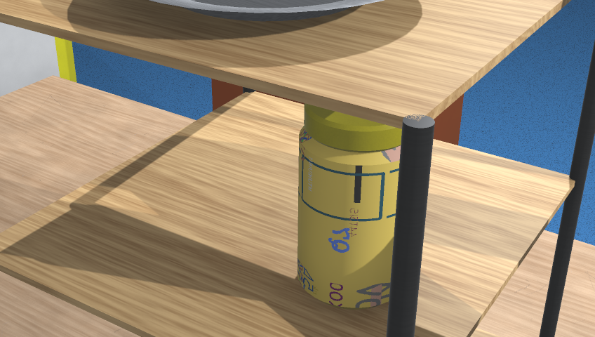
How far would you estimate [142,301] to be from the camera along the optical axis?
1.601 ft

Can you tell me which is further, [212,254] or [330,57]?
[212,254]

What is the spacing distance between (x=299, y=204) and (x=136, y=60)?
349.8 centimetres

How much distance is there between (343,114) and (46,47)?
0.88 metres

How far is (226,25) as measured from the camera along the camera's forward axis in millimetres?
407

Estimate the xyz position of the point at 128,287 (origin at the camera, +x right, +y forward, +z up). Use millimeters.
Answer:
(-100, 500, -71)

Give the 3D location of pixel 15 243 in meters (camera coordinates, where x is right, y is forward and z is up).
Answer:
(-0.181, 0.539, -0.048)

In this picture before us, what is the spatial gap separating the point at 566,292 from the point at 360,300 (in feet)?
1.25

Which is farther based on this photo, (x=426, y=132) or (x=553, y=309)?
(x=553, y=309)

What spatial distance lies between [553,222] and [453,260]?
2258 millimetres

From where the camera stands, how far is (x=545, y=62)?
12.732ft

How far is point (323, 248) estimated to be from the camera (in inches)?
18.21

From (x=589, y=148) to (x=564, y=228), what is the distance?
0.07 m

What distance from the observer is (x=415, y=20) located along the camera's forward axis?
41.6cm

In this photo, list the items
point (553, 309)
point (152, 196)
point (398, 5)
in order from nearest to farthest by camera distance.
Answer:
point (398, 5) < point (152, 196) < point (553, 309)

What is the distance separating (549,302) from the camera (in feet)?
2.21

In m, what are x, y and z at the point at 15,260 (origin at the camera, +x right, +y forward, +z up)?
(-0.175, 0.523, -0.057)

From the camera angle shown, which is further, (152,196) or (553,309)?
(553,309)

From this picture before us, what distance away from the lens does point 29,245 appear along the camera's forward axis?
1.764ft

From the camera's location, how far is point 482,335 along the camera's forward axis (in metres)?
0.72

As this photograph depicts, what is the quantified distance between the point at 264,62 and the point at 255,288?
7.05 inches

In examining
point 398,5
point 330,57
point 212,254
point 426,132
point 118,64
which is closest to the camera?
point 426,132

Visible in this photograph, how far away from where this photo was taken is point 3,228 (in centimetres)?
87.2
